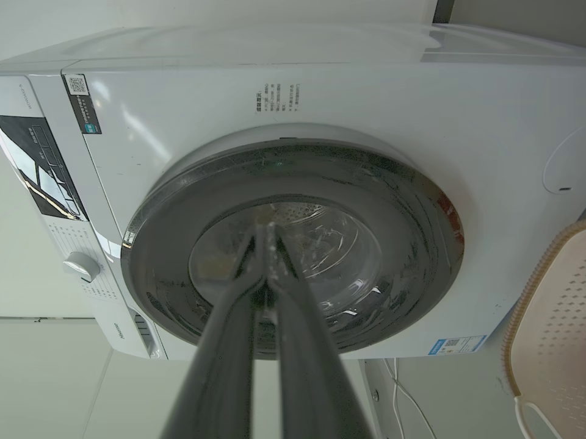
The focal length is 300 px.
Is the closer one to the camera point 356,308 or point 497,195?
point 497,195

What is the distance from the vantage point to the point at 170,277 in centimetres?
44.0

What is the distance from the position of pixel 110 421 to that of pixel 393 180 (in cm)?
134.4

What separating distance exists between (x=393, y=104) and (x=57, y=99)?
0.378 metres

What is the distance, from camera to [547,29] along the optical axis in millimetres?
558

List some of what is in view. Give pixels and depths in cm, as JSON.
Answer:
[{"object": "basket", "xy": [562, 298], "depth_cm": 45.0}]

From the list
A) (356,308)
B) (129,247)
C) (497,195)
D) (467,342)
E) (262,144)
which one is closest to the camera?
(262,144)

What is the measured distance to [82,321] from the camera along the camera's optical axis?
1.374 metres

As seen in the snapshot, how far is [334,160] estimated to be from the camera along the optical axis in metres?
0.321

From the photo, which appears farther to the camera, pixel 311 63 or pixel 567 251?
pixel 567 251

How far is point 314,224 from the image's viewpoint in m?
0.495

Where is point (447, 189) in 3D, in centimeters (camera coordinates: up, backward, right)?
(4.1, -43.1, 21.1)

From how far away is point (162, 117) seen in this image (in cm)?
32.2

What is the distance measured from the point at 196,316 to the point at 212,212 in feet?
0.800

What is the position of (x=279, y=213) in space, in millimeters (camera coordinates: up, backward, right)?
(10, -452, -21)

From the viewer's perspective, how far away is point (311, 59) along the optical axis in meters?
0.323

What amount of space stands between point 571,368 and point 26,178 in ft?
2.794

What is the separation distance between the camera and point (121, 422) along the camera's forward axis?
1.056 metres
